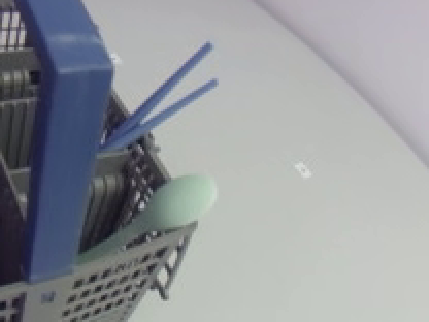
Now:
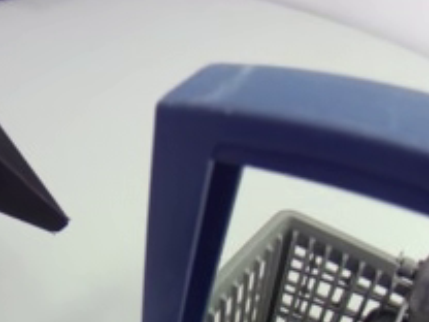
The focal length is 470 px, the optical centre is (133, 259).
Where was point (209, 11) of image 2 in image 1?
out of view
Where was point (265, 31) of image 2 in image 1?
out of view
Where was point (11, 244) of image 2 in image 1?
out of view
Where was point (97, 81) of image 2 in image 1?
out of view
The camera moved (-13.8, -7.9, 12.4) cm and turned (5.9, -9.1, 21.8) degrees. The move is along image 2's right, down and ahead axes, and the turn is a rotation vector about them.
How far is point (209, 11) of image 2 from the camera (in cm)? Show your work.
Match in image 1: out of view, so can't triangulate
Depth by eye ~ 62.4 cm
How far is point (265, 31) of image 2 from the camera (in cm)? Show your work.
Match in image 1: out of view, so can't triangulate
Depth by eye ~ 56.3 cm
